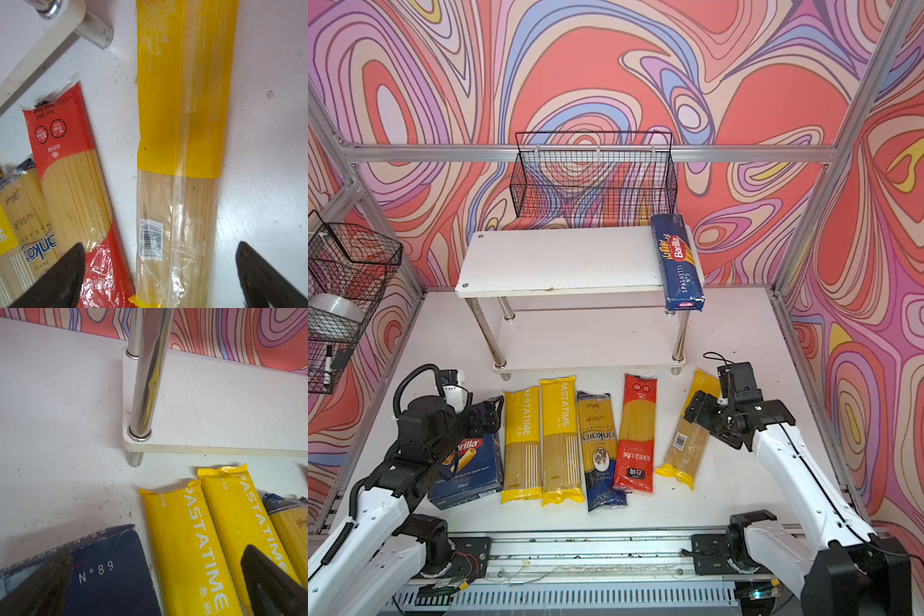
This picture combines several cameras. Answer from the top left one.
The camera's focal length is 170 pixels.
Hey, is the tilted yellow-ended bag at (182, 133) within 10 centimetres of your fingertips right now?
yes
